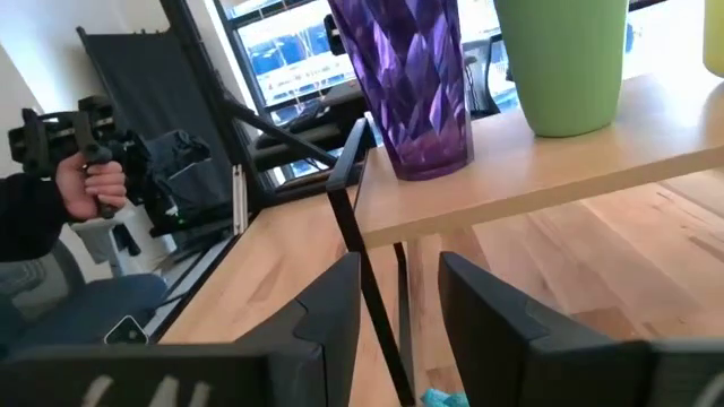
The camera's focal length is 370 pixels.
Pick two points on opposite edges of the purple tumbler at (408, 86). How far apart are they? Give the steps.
Physical size: about 6.7 cm
Endpoints: (363, 91), (463, 80)
Apparent size = sqrt((463 - 363)^2 + (91 - 80)^2) = 101 px
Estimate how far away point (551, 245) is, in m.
0.391
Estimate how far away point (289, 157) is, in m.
1.001
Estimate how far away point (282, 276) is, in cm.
51.2
